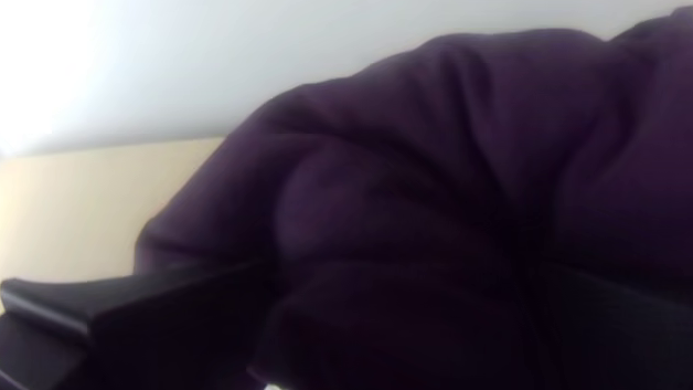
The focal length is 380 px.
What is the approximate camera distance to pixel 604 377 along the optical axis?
0.06 metres

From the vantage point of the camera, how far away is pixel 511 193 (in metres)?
0.10

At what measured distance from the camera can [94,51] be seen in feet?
1.59

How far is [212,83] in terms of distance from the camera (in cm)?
36.3

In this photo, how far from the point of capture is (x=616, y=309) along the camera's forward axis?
58 mm

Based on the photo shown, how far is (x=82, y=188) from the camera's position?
1.045 ft

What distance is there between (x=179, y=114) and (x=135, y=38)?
23.2 centimetres

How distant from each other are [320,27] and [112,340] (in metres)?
0.42

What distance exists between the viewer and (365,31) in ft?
1.33

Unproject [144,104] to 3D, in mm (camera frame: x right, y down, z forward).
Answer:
(-228, -95, 369)

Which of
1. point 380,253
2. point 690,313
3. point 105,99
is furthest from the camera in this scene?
point 105,99

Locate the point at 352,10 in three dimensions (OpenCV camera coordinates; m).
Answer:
(0.002, -0.202, 0.384)

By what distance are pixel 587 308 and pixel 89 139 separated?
47.0 centimetres

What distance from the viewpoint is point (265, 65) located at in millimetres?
469

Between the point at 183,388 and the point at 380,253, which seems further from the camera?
the point at 380,253

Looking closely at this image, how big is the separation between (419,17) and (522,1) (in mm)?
114

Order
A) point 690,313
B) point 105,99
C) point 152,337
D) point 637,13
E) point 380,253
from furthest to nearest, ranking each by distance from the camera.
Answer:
point 105,99 → point 637,13 → point 380,253 → point 152,337 → point 690,313

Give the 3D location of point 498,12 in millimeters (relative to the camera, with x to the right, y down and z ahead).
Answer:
(158, -196, 349)

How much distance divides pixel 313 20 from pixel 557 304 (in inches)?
15.99

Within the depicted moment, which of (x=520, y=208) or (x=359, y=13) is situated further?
(x=359, y=13)

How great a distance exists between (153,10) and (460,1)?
0.39 m

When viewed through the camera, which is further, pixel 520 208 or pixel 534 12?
pixel 534 12

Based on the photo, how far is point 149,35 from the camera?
452mm
